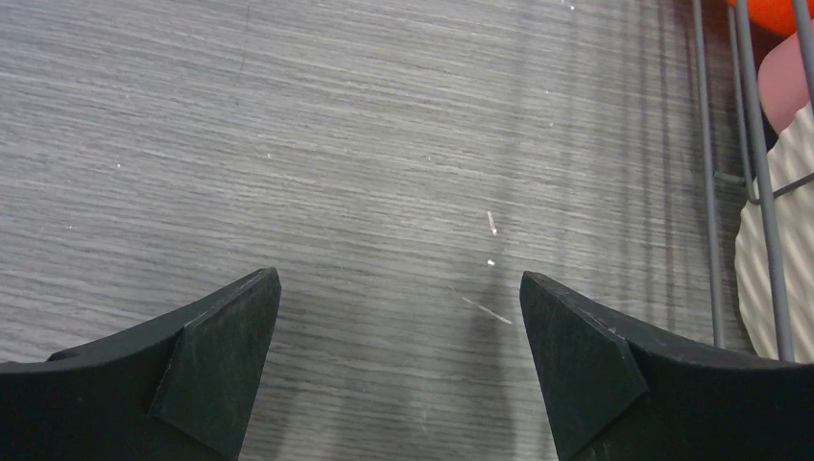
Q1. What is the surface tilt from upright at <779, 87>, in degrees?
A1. 3

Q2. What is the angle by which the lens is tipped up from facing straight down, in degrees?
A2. 22

